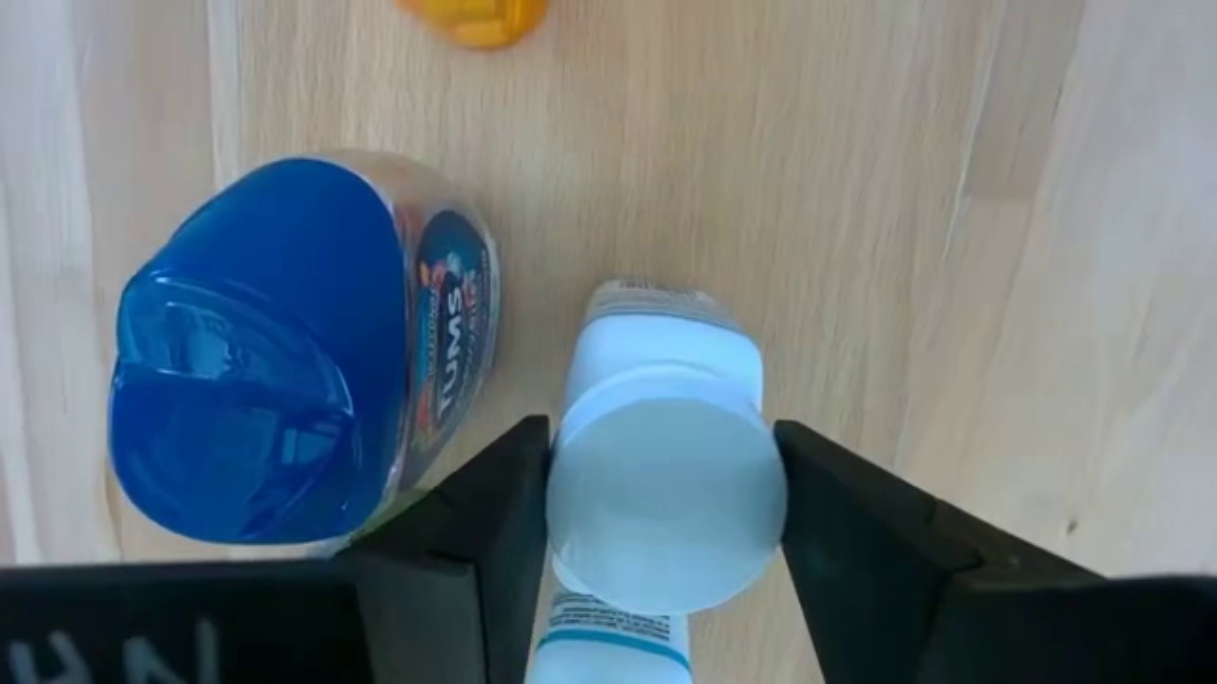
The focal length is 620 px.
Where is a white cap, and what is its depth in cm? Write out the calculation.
Pixel: (666, 513)
Opposite edges: (667, 382), (667, 612)
Apparent size = 612 − 382 = 230 px
Real size ≈ 3.8 cm
Distance = focal length × real size / apparent size = 620 × 3.8 / 230 = 10.2 cm
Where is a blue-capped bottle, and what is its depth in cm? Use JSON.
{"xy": [310, 304], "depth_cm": 9.1}
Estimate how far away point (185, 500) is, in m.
0.093
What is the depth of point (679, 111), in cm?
16.4
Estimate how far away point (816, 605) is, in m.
0.087
